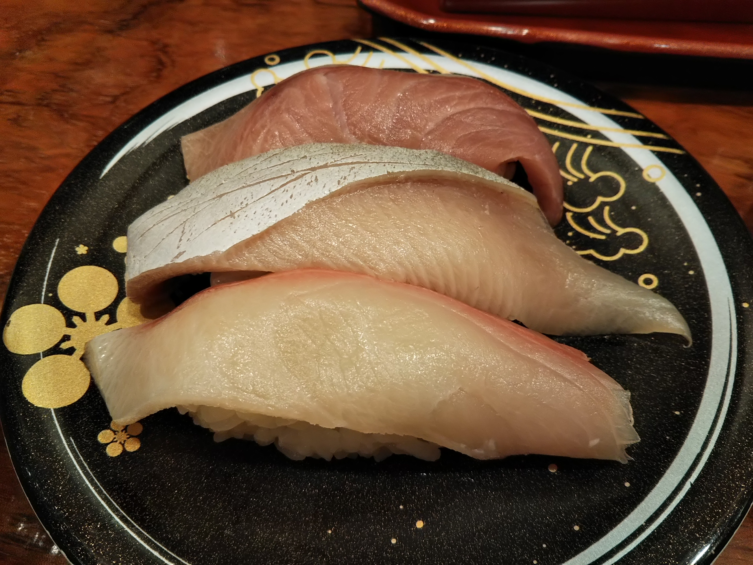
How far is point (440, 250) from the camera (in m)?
0.112
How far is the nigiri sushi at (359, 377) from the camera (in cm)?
11.3
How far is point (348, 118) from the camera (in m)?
0.128
